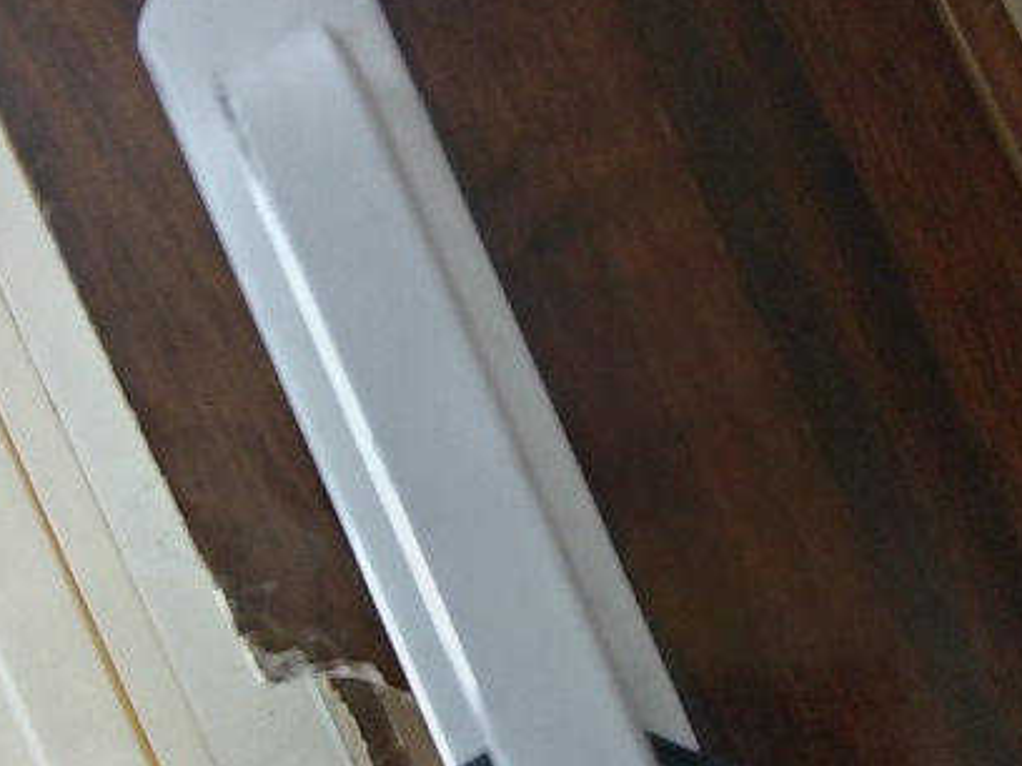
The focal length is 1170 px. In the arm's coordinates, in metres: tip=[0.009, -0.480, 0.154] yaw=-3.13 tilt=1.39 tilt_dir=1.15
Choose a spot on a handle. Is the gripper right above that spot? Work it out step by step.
Handle: at (424, 506)
Spot straight below the gripper: (638, 681)
Offset right in the image ≈ -0.024 m
Offset up in the image ≈ 0.043 m
Image right, in the arm's axes = (cos(yaw), sin(yaw)) = (cos(-3.13), sin(-3.13)) = (-1.000, -0.012)
Image up, in the arm's axes = (-sin(yaw), cos(yaw)) = (0.012, -1.000)
Move = offset right * image right + offset up * image up = -0.024 * (-1.000, -0.012) + 0.043 * (0.012, -1.000) = (0.025, -0.043) m
Target = tip + move = (0.009, -0.480) + (0.025, -0.043) = (0.034, -0.523) m
Distance to move = sqrt(0.025^2 + (-0.043)^2) = 0.050 m
Lined up (within 0.02 m)? 0.050 >= 0.02, so no
